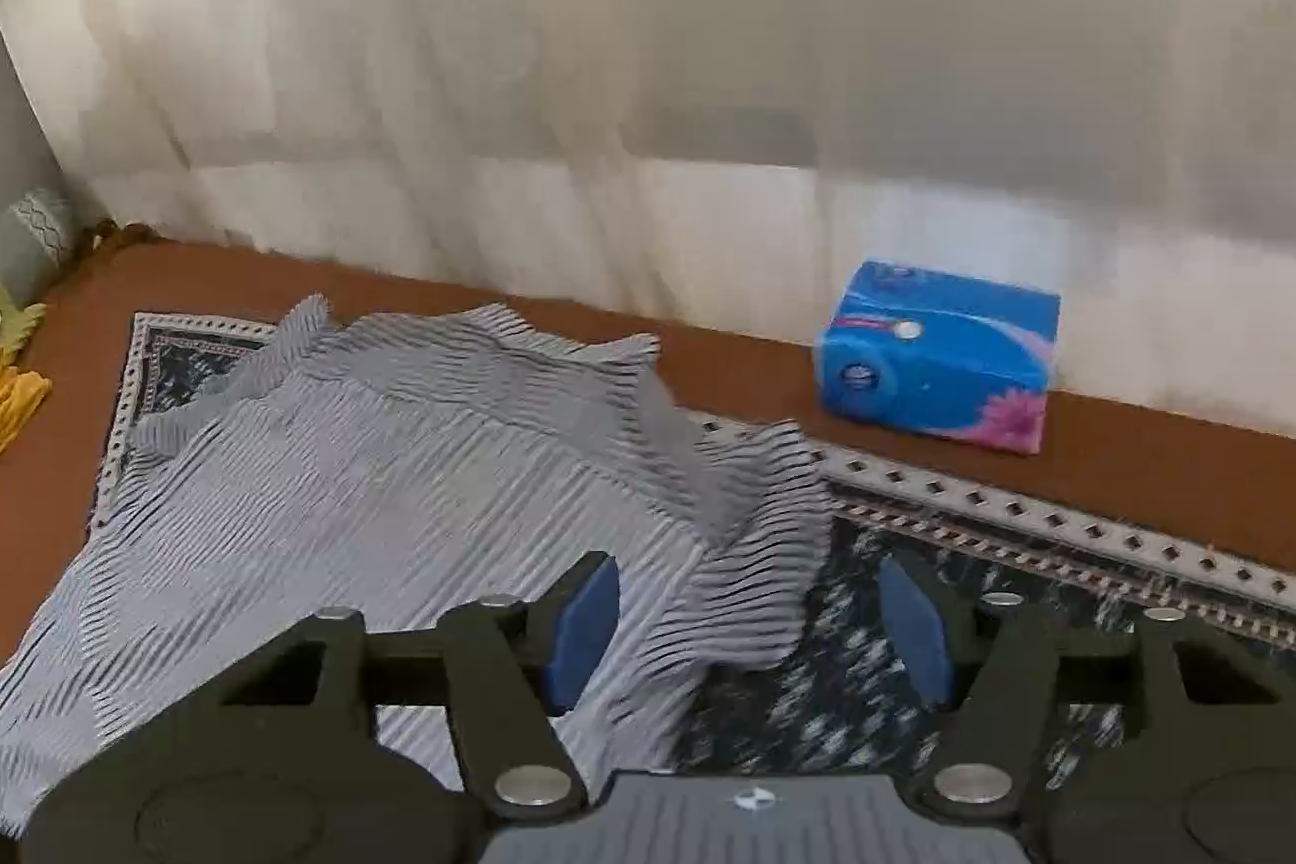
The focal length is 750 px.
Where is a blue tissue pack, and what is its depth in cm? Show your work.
Position in the image: (920, 350)
Edge pixels: (822, 332), (1050, 376)
Apparent size = √((1050 - 822)² + (376 - 332)²) = 232 px
True size ≈ 12.5 cm
Distance = focal length · true size / apparent size = 750 · 12.5 / 232 = 40.4 cm
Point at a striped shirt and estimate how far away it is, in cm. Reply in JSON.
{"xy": [397, 467], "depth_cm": 42.6}
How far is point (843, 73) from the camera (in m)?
0.378
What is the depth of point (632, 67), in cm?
42.1
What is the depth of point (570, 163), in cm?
48.7
